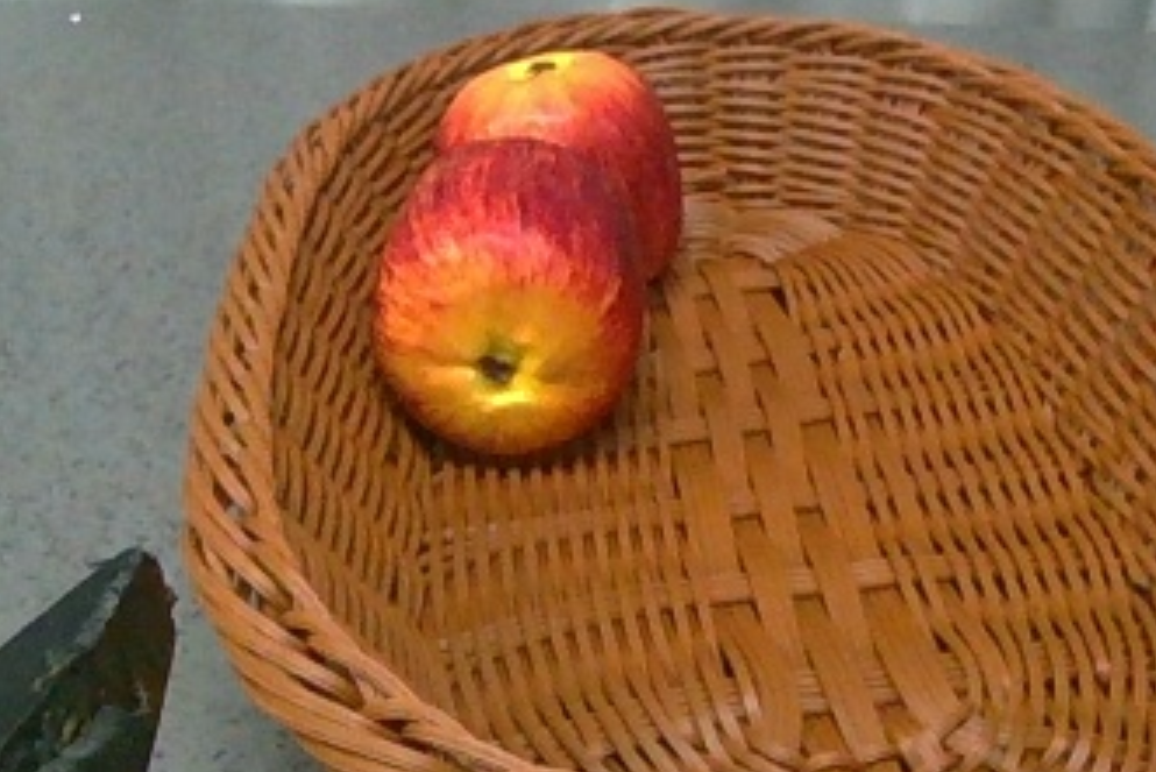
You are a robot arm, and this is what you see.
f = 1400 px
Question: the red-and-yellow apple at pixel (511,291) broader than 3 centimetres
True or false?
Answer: true

